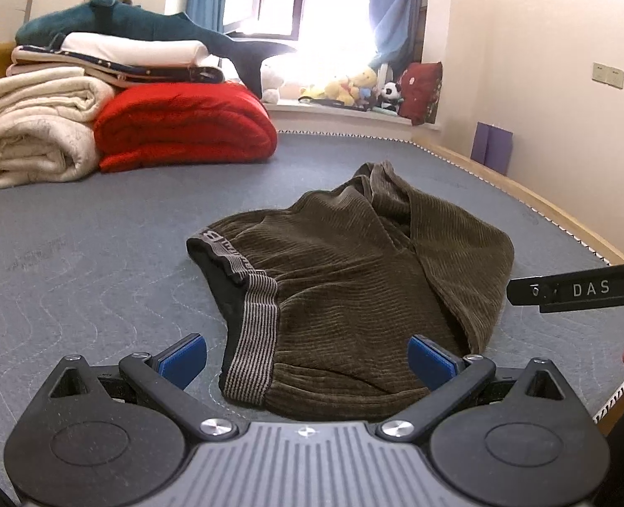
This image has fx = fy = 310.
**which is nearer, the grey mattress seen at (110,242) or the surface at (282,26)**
the grey mattress seen at (110,242)

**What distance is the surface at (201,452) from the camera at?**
~5.0 centimeters

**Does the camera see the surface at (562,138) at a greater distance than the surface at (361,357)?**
yes

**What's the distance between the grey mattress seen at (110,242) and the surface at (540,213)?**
~125.8 centimeters

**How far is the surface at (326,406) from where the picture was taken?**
~25.3 centimeters

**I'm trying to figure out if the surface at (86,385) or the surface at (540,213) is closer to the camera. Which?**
the surface at (86,385)

